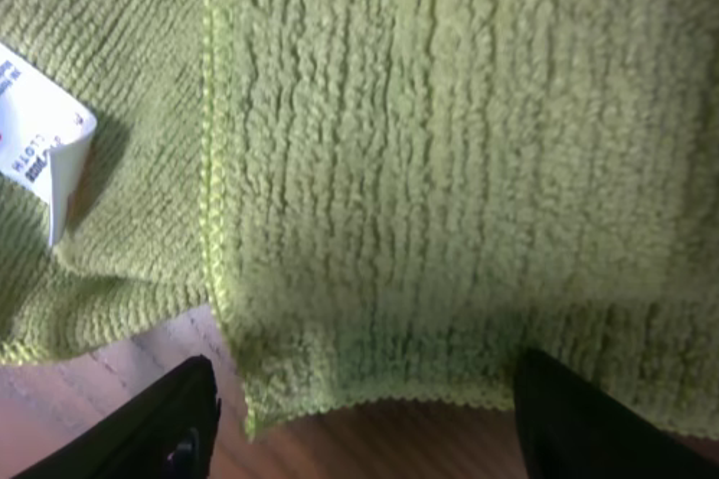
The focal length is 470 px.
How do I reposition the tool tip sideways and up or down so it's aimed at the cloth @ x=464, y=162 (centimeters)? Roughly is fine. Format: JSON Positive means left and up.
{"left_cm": -2, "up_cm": 5}
